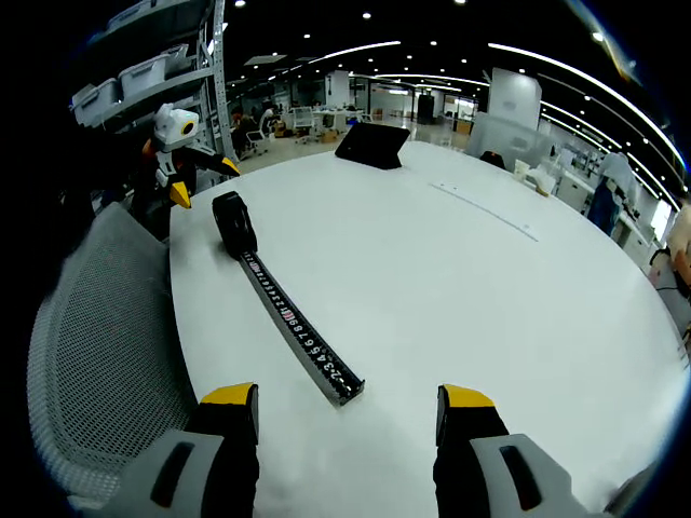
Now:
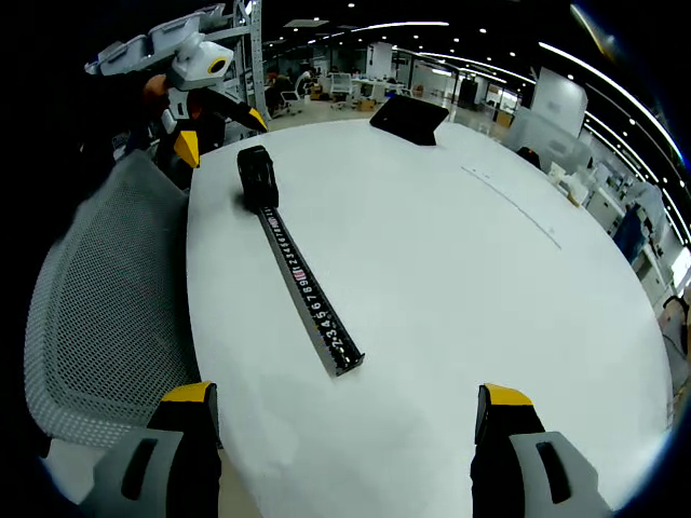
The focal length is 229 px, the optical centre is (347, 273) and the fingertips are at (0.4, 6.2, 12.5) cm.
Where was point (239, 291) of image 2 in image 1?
[232, 338]
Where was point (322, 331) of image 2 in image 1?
[319, 366]
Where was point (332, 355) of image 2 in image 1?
[332, 386]
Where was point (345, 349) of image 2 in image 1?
[344, 379]
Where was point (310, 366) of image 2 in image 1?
[312, 399]
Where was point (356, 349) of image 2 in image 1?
[356, 377]
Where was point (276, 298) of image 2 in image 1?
[270, 341]
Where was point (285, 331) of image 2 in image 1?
[283, 371]
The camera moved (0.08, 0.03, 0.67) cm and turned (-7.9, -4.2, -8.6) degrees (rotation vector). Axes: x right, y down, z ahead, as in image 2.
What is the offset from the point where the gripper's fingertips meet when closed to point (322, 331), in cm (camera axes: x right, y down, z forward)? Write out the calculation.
Match in image 1: (319, 366)
Lens distortion: small
Without the rotation = (319, 366) rotated by (7.9, 4.2, 8.6) degrees = (326, 327)
Parallax in x = 326 - 322 = 4 px, too small to triangulate
Depth by eye ≈ 18.4 cm
Right of the camera ≈ -2.1 cm
Down from the camera ≈ 4.9 cm
From the fingertips = (right, down, depth) - fingertips = (-2.1, 4.9, 18.4) - (0.4, 6.2, 12.5) = (-2.5, -1.3, 5.9) cm
Would the fingertips close on that exact spot? no
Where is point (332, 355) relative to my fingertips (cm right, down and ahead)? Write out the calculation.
Match in image 1: (332, 386)
Lens distortion: small
Without the rotation = (332, 386) rotated by (7.9, 4.2, 8.6) degrees = (336, 347)
Parallax in y = 347 - 355 = -8 px, too small to triangulate
Depth by eye ≈ 17.1 cm
Right of the camera ≈ -1.2 cm
Down from the camera ≈ 6.5 cm
From the fingertips = (right, down, depth) - fingertips = (-1.2, 6.5, 17.1) - (0.4, 6.2, 12.5) = (-1.6, 0.3, 4.6) cm
Would the fingertips close on that exact spot? no
